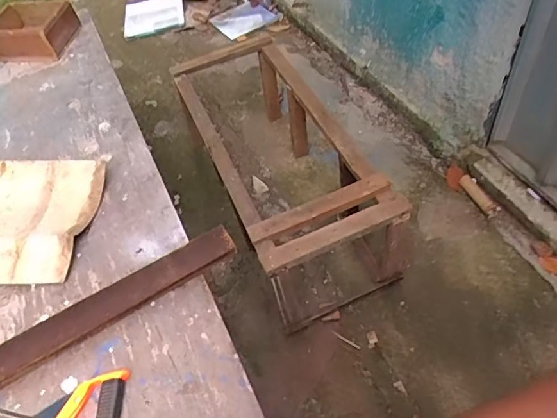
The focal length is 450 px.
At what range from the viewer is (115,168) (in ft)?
3.629

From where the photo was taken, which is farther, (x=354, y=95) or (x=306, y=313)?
(x=354, y=95)

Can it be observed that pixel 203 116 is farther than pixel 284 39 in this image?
No

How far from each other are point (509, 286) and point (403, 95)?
3.126 ft

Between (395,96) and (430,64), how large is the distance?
0.838 ft

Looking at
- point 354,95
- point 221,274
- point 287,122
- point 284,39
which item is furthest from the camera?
point 284,39

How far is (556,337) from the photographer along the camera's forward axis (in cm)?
144.4

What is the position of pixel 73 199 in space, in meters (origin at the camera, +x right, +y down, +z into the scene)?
(-0.471, -0.021, 1.034)

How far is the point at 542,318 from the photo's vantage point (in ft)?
4.865

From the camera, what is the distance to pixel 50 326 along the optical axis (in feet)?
2.668

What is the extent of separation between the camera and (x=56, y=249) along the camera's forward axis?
93.1 cm

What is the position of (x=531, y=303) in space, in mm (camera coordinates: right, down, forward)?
(849, 318, 1515)

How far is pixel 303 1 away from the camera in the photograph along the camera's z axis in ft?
8.256

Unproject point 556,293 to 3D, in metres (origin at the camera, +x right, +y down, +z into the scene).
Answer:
(0.940, 0.288, 1.526)

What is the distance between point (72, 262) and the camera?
3.050 ft

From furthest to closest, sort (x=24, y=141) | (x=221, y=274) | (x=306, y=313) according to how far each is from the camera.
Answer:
(x=221, y=274), (x=306, y=313), (x=24, y=141)

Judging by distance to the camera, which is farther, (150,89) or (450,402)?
(150,89)

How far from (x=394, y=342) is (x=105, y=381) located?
3.282 ft

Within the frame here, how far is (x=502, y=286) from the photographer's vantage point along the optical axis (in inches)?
61.58

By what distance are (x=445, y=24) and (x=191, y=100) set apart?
3.258 ft

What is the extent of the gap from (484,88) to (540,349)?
922 mm

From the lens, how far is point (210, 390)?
743mm

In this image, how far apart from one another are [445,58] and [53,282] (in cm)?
157.2
